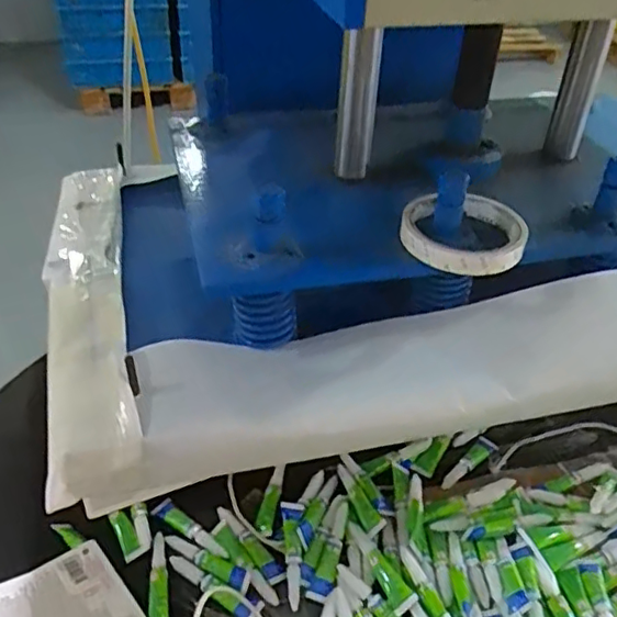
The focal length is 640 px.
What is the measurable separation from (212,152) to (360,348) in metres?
0.253

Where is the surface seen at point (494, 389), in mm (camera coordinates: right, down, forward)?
(133, 58, 462)

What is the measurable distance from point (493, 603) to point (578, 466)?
176mm

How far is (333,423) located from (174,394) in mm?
110

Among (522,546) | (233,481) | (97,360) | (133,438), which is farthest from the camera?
(233,481)

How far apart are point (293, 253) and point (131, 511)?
0.889ft

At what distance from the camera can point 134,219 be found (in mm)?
616

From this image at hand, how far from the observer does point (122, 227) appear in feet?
1.946

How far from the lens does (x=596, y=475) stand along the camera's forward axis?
23.00 inches

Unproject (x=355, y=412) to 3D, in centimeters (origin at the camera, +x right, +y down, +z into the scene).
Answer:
(3.2, 7.1, 44.4)

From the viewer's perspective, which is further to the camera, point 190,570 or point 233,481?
point 233,481

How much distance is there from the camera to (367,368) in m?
0.463

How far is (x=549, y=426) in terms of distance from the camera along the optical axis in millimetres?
629

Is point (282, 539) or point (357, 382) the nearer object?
point (357, 382)

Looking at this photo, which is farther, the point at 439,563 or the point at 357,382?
the point at 439,563

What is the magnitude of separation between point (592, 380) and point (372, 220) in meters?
0.203

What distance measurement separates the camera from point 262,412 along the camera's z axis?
43.6 cm

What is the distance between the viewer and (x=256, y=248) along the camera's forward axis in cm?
44.7

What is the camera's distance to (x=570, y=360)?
1.522ft

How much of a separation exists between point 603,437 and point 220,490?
0.375 m

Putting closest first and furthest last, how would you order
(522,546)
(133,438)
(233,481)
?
(133,438) → (522,546) → (233,481)

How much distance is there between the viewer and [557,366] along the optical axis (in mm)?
464

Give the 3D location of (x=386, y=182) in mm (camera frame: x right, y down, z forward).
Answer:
(66, -106, 544)
